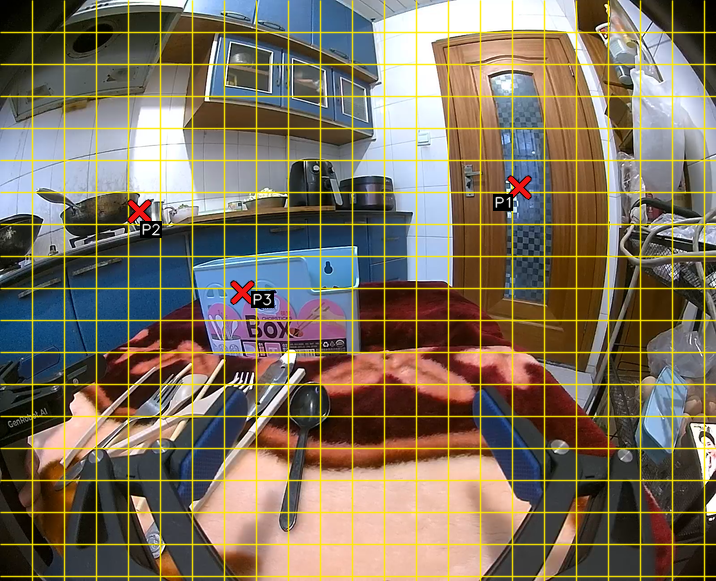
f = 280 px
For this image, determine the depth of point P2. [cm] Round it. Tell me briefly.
About 83 centimetres from the camera.
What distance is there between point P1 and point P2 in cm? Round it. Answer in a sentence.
That's roughly 178 centimetres.
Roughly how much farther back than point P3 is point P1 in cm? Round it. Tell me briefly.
Just about 85 centimetres.
